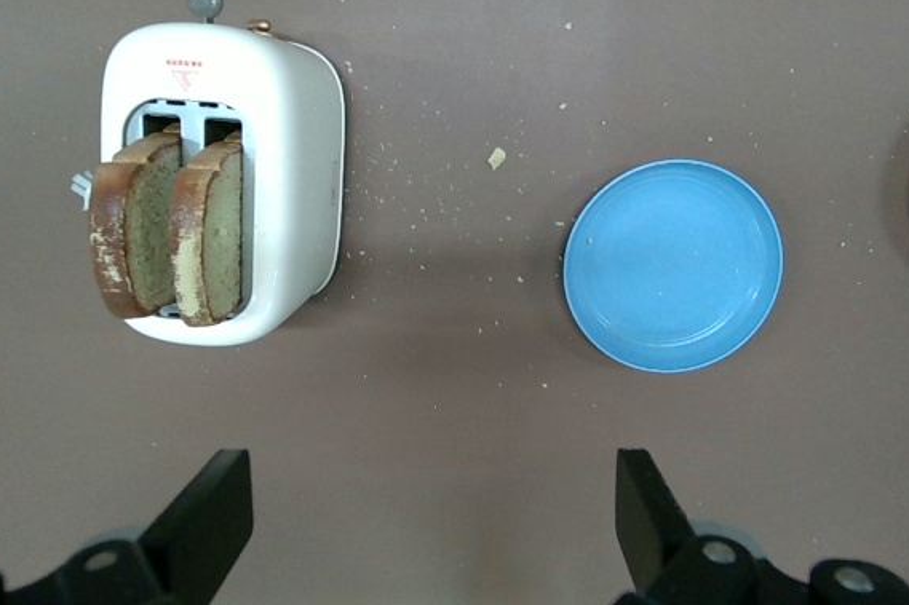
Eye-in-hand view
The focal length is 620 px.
Moving the slice toward the white two-slot toaster: up or down, as seen in the picture?
up
Would the fingertips overshoot the white two-slot toaster if the gripper advanced 500 mm?
yes
To back the gripper away from the white two-slot toaster along the image's horizontal axis, should it move left or right?
right
